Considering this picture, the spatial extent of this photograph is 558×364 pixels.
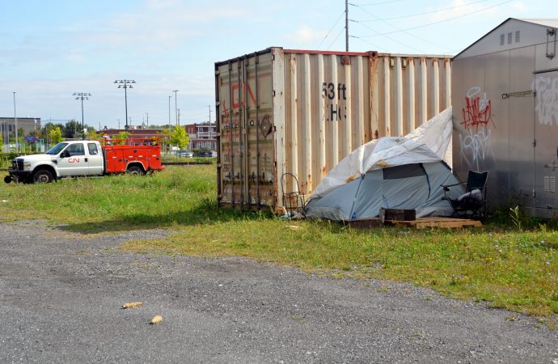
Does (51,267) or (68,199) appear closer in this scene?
(51,267)

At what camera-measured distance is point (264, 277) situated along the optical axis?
24.0 feet

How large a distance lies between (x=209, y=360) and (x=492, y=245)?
5478 millimetres

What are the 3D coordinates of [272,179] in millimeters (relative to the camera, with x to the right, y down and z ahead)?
(-122, -41, 12516)

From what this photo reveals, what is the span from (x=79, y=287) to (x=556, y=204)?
25.5 feet

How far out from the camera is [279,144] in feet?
40.8

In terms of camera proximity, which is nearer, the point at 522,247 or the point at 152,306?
the point at 152,306

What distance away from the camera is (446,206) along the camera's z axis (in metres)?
12.1

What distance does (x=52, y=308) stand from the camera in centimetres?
601

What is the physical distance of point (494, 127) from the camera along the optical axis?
468 inches

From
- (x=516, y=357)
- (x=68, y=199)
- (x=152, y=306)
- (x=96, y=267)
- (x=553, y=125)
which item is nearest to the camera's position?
(x=516, y=357)

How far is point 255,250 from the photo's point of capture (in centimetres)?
910

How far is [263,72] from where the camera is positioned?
12.7 metres

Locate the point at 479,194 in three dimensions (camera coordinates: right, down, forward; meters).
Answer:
(3.71, 0.23, 11.48)

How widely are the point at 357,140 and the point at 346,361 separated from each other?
361 inches

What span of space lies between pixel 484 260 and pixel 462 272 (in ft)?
2.24

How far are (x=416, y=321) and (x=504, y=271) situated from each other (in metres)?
2.24

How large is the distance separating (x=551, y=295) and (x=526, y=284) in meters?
0.54

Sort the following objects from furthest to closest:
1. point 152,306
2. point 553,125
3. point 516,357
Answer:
point 553,125, point 152,306, point 516,357

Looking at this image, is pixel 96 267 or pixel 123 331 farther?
pixel 96 267

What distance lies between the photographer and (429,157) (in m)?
12.0

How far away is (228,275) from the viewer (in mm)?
7480

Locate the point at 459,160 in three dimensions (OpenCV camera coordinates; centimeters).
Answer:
(375, -44, 1290)
